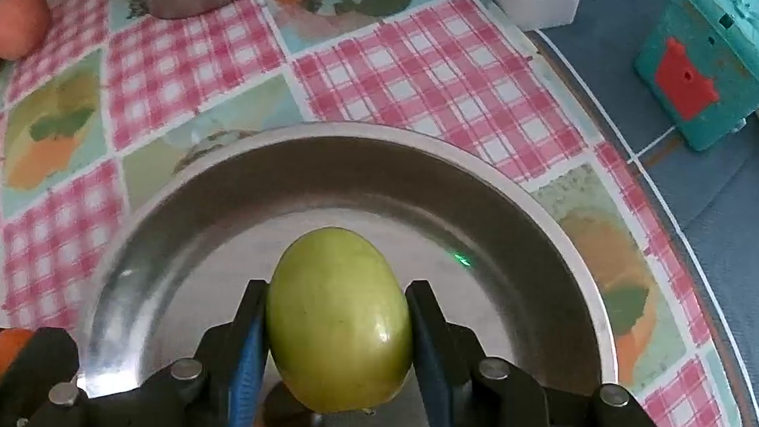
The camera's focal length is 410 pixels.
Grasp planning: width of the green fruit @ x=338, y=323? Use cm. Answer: 3.7 centimeters
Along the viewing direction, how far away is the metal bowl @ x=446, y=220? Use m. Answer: 0.176 meters
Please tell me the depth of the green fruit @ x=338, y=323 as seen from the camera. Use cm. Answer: 9.4 centimeters
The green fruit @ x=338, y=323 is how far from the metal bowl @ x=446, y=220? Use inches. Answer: 3.8 inches
